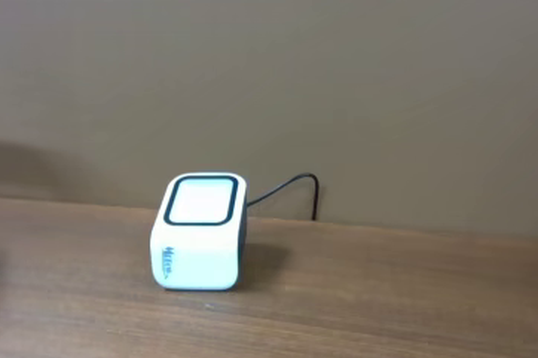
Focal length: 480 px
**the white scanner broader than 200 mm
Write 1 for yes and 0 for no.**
0

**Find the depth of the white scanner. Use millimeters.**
477

